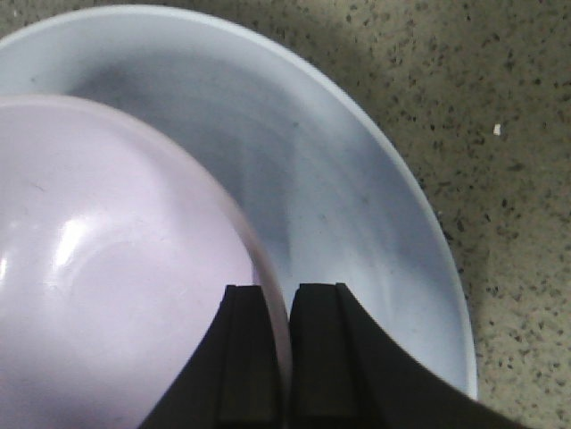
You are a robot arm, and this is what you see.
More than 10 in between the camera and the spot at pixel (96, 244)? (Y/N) N
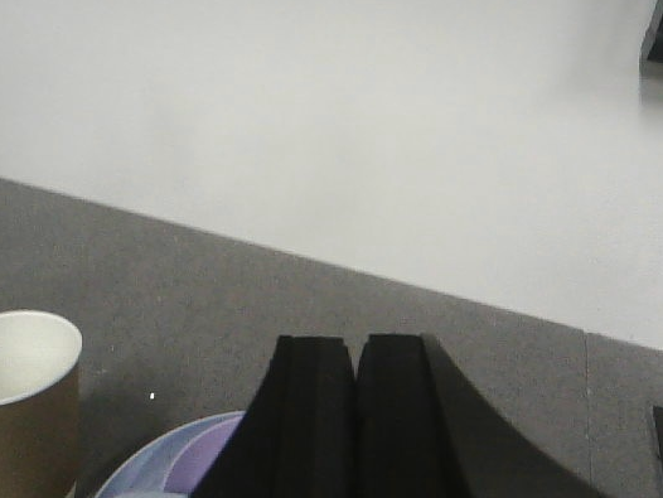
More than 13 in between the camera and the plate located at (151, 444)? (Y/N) Y
